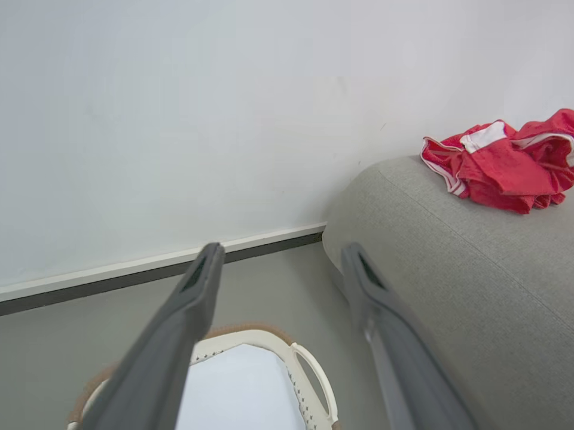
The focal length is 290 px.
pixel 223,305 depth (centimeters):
62.5
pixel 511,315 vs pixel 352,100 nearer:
pixel 511,315
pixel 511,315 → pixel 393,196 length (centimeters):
24.5
